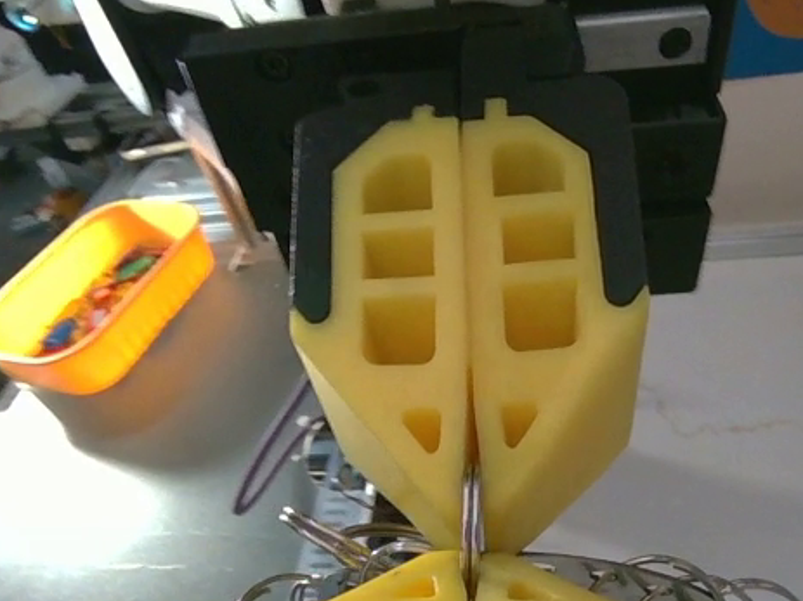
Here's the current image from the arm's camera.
[request] Before I do anything, I need to know how wide the orange tub located at (13, 321) is.
a: 2.4 cm
b: 11.2 cm
c: 24.3 cm
d: 5.2 cm
[reply] c
[request] In this picture, how far from the camera is the orange tub located at (13, 321)?
a: 31.7 cm
b: 150.0 cm
c: 326.4 cm
d: 68.9 cm
[reply] d
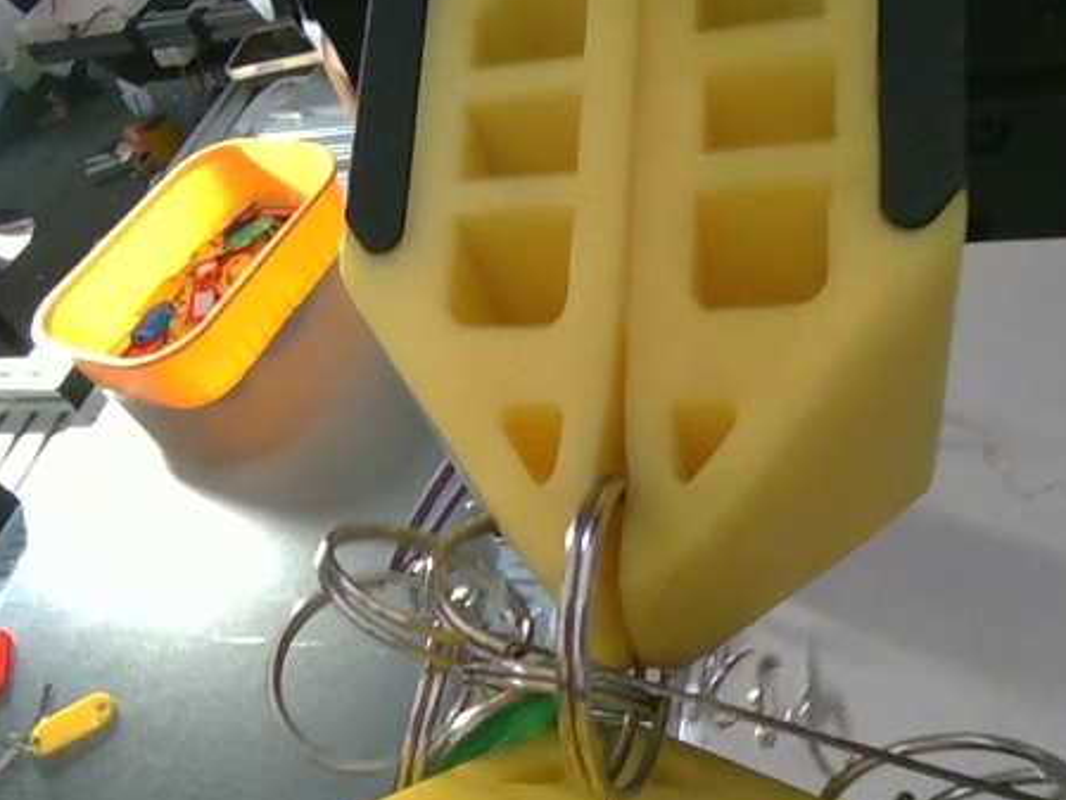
[request] In this picture, how far from the camera is the green tag located at (525, 720)?
a: 17.2 cm
b: 8.5 cm
[reply] b
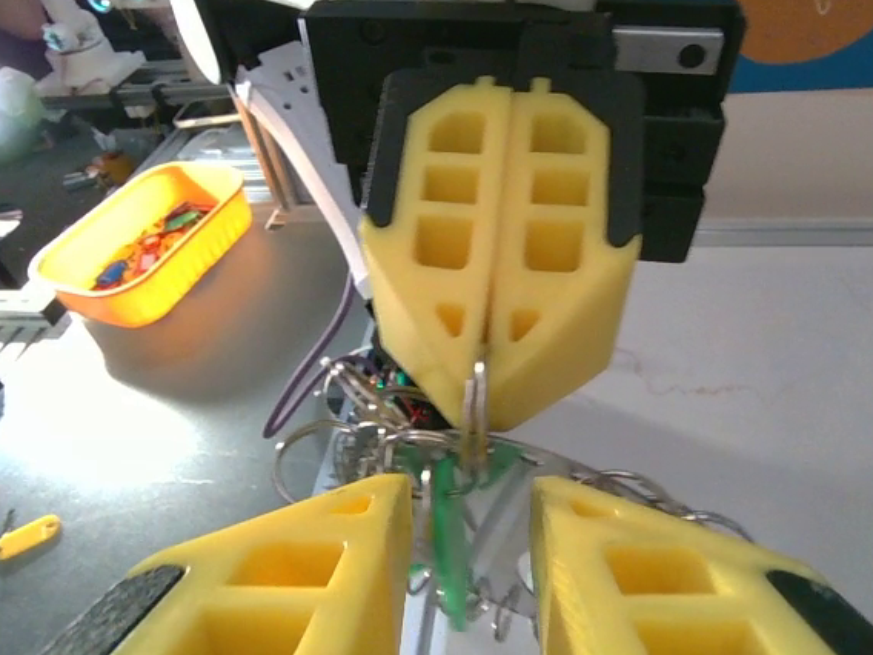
[request] In this picture, how far from the camera is the orange tray located at (71, 263)?
a: 69.5 cm
b: 43.6 cm
[reply] a
